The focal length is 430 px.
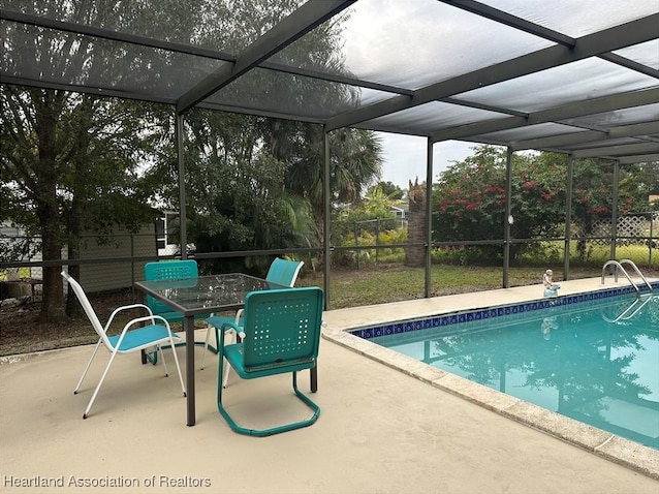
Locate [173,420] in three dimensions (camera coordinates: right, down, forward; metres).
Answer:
(-0.88, 0.98, 2.40)

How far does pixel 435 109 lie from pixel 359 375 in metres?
3.09

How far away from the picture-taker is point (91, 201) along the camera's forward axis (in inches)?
196

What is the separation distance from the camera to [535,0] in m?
2.35

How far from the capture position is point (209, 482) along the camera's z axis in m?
1.82

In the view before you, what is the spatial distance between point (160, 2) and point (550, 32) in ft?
8.15

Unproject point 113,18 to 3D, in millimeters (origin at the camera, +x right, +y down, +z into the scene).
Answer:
(-1421, -1502, 2795)

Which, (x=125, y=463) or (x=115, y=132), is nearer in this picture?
(x=125, y=463)

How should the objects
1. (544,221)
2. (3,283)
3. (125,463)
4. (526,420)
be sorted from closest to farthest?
(125,463)
(526,420)
(3,283)
(544,221)

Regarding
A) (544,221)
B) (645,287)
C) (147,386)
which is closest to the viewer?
(147,386)

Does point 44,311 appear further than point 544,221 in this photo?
No

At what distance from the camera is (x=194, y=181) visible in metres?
5.70

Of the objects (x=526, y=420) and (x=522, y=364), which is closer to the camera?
(x=526, y=420)

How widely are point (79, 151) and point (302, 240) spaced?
3530mm

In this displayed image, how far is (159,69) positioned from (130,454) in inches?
116

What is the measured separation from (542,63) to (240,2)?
217 cm

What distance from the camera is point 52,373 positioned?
3.17 m

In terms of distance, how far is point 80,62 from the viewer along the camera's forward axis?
3.37 m

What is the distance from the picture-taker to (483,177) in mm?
11133

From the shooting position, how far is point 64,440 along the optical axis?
85.7 inches

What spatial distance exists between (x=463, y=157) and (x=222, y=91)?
340 inches

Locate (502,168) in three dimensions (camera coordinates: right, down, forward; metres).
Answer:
(4.51, -2.03, 11.10)

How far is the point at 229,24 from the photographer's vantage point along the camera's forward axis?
294cm
